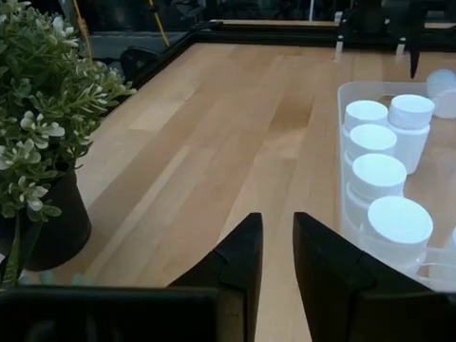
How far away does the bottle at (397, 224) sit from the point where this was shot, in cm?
18

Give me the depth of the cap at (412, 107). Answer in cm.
27

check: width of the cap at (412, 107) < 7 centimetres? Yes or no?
yes

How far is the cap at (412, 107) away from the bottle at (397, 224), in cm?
14

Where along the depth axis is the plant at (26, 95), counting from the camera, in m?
0.16

